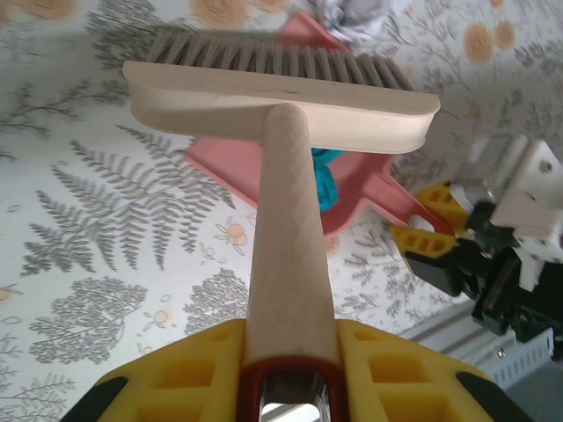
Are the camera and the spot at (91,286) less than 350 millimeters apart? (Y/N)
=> Y
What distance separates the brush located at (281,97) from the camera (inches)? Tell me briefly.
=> The brush located at (281,97) sits 6.0 inches from the camera.
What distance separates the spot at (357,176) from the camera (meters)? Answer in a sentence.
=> Looking through the camera, the spot at (357,176) is about 0.283 meters away.
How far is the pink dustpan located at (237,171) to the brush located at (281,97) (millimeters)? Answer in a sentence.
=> Going straight from the pink dustpan located at (237,171) to the brush located at (281,97) covers 113 millimeters.
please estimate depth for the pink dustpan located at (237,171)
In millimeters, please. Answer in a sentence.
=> The range from the camera to the pink dustpan located at (237,171) is 257 millimeters.
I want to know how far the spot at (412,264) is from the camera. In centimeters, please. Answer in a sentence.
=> Along the camera's viewing axis, the spot at (412,264) is 25.0 centimeters out.
